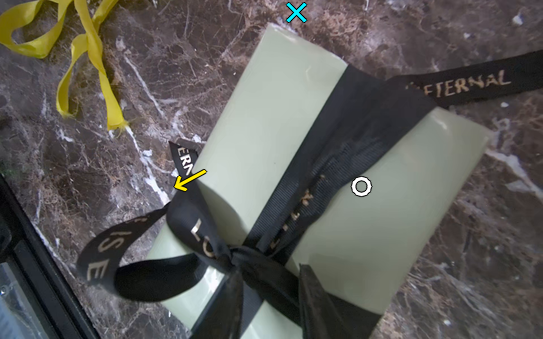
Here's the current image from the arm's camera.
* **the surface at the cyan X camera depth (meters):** 0.169
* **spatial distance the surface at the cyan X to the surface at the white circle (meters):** 0.158
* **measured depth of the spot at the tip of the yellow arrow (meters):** 0.193
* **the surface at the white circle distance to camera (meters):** 0.096
